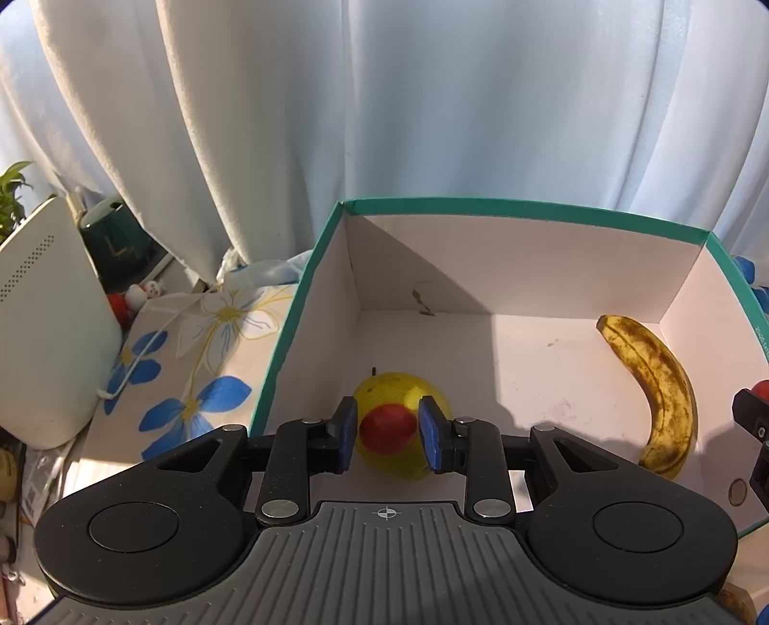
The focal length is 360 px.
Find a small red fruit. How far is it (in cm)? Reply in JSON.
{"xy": [387, 435], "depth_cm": 15.9}
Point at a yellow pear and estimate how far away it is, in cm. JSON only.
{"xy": [409, 390], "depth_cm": 18.9}
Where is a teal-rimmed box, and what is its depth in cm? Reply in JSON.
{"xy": [523, 211], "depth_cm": 21.1}
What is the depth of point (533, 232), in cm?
22.0
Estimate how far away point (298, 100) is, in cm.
28.4
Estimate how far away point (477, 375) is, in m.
0.25
